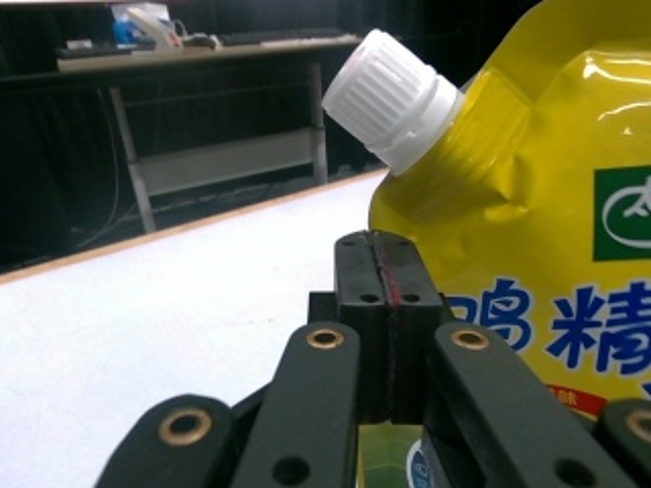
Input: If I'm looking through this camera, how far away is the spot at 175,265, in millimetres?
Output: Around 401mm.
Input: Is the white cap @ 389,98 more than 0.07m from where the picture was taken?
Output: Yes.
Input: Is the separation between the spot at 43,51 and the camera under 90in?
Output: Yes.
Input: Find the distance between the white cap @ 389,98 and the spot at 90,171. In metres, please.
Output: Around 1.758m.
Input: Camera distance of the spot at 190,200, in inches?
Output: Around 67.9in.
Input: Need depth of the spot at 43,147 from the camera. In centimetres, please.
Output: Around 145.3cm.
